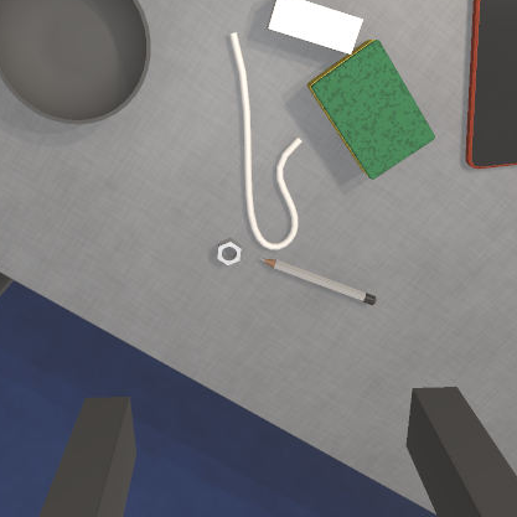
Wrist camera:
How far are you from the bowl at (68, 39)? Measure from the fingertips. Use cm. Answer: 32.8cm
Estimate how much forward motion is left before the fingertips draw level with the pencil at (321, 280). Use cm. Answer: 27.9cm
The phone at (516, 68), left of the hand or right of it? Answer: right
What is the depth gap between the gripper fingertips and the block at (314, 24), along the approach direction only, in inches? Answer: 10.5in
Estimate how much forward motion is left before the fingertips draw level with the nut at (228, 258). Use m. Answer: 0.281m
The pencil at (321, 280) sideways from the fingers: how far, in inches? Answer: right by 2.8in
